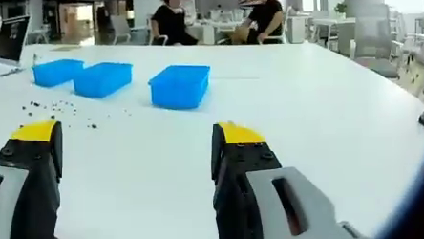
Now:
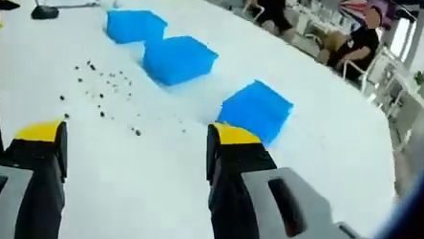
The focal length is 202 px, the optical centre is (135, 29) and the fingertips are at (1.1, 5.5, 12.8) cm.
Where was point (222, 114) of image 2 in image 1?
[152, 90]
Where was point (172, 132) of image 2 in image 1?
[122, 119]
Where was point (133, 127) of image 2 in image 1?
[88, 125]
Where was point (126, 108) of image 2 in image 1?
[76, 118]
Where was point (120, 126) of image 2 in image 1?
[77, 129]
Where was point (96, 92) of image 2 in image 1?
[47, 116]
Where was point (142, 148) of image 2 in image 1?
[103, 134]
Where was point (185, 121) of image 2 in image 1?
[129, 109]
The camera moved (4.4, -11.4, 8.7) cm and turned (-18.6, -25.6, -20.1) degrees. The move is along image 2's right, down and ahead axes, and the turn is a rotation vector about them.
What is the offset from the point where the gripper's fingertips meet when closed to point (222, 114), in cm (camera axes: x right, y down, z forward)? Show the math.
Match in image 1: (152, 90)
Lens distortion: too large to triangulate
Depth by eye ~ 31.6 cm
Right of the camera ~ 15.6 cm
Down from the camera ~ 15.1 cm
From the fingertips = (right, down, depth) - fingertips = (15.6, 15.1, 31.6) - (1.1, 5.5, 12.8) = (14.5, 9.6, 18.8) cm
Between the fingers? no
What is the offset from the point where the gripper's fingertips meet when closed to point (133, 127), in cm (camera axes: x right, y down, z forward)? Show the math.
Match in image 1: (88, 125)
Lens distortion: noticeable, but triangulation still works here
Without the rotation = (88, 125) rotated by (18.6, 25.6, 20.1) degrees = (163, 48)
Shift in y = 48 - 127 = -79 px
Pixels from centre = 48 - 29 = 19 px
Depth = (focal length * move down - pixels from centre * move ahead) / shift = (202 * (-11.4) - 19 * 8.7) / (-79) = (-2302.8 - 165.3) / (-79) = -2468.1 / (-79) = 31.2 cm
Right of the camera ~ -0.4 cm
Down from the camera ~ 16.5 cm
From the fingertips = (right, down, depth) - fingertips = (-0.4, 16.5, 31.2) - (1.1, 5.5, 12.8) = (-1.5, 11.0, 18.4) cm
Between the fingers? no
